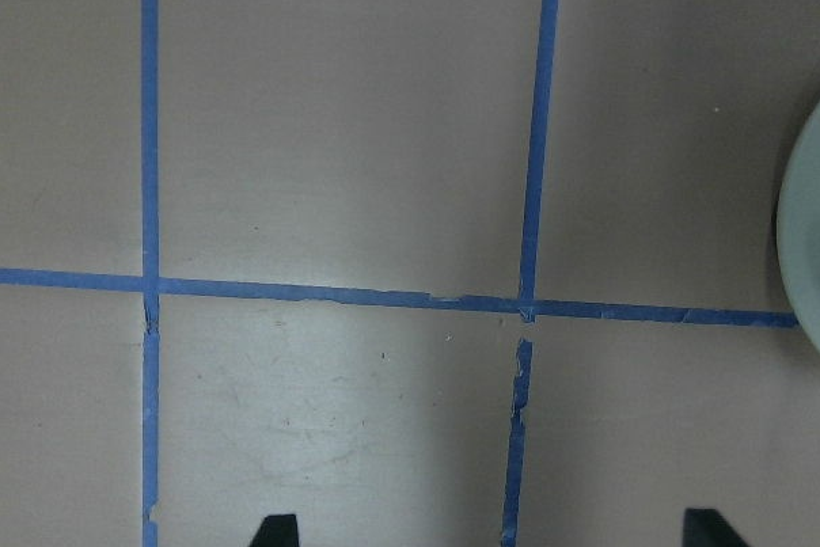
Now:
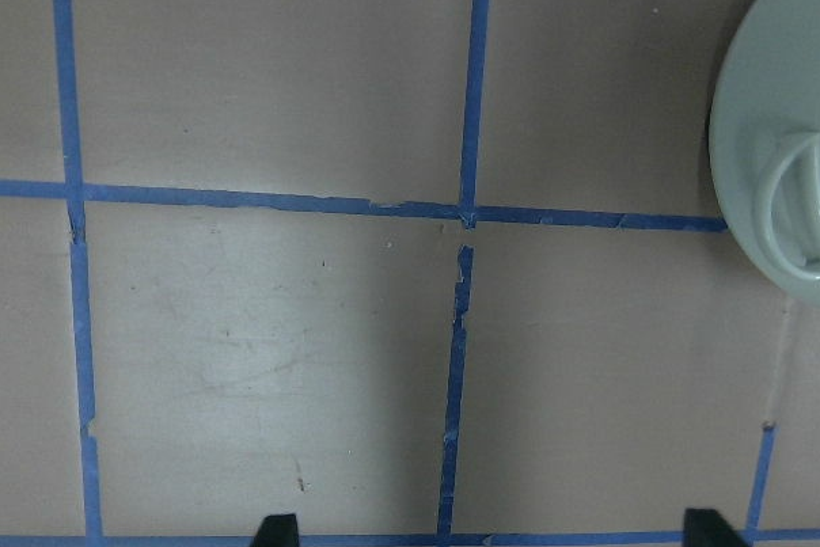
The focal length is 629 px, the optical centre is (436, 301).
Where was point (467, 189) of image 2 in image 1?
[527, 283]
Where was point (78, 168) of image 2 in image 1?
[155, 263]
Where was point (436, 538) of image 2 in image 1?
out of view
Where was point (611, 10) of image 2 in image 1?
[672, 109]
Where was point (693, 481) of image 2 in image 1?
out of view
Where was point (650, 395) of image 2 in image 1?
[720, 497]
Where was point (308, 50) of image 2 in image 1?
[374, 153]
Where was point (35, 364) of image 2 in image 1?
[105, 449]
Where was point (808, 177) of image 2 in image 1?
out of view
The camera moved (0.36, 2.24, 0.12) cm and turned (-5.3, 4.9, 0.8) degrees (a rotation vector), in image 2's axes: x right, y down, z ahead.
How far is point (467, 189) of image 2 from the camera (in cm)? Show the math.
Match in image 1: (527, 283)
Lens distortion: small
With the camera's turn undone = (527, 283) rotated by (5.3, -4.9, -0.8) degrees = (472, 224)
Parallax in y = 224 − 189 = 35 px
Pixels from centre = 224 − 301 = -77 px
Depth = (focal length × move down − pixels from centre × move ahead) / parallax = (629 × 2.24 − (-77) × 0.12) / 35 = (1408.96 − (-9.24)) / 35 = 1418.2 / 35 = 40.5 cm
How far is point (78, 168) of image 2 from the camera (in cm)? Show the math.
Match in image 1: (155, 263)
Lens distortion: small
With the camera's turn undone = (155, 263) rotated by (5.3, -4.9, -0.8) degrees = (84, 206)
Parallax in y = 206 − 168 = 38 px
Pixels from centre = 206 − 301 = -95 px
Depth = (focal length × move down − pixels from centre × move ahead) / parallax = (629 × 2.24 − (-95) × 0.12) / 38 = (1408.96 − (-11.4)) / 38 = 1420.36 / 38 = 37.4 cm
